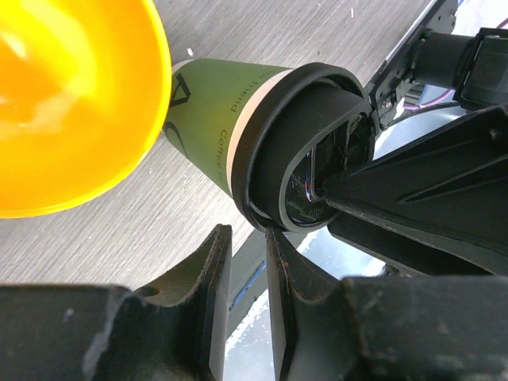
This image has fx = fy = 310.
Query: Is the orange bowl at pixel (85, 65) left or right of the gripper, and by how much? Roughly is fine.
Result: 8 centimetres to the left
Query: Compute the distance along the gripper's forward axis from the finger tips to the orange bowl. Roughly is fine.
Result: 6 centimetres
